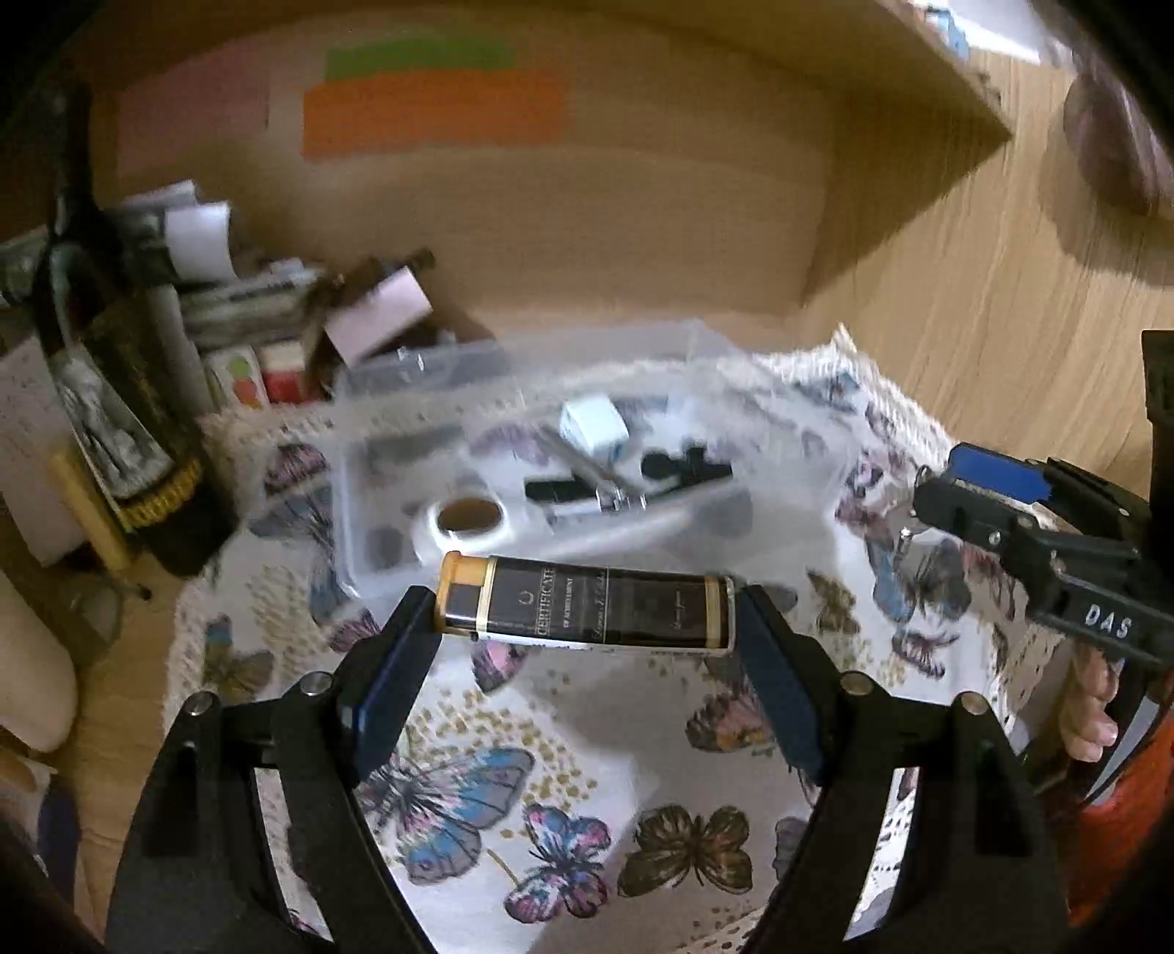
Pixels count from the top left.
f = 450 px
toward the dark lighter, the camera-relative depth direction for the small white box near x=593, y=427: closer
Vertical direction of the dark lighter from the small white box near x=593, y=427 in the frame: down
